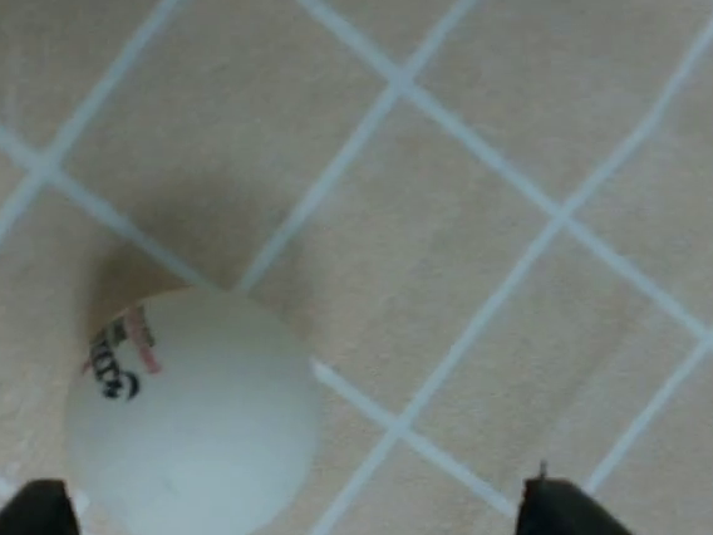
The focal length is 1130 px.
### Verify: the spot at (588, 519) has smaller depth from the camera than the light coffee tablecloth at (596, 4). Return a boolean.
True

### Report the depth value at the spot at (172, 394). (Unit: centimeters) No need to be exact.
The depth is 16 centimeters.

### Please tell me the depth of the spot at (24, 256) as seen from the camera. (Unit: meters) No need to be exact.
0.18 meters, roughly.

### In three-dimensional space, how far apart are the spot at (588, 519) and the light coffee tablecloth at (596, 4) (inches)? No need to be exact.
Looks like 5 inches.

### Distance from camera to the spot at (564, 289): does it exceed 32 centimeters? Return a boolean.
False

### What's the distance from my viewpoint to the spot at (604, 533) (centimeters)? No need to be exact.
Somewhere near 10 centimeters.

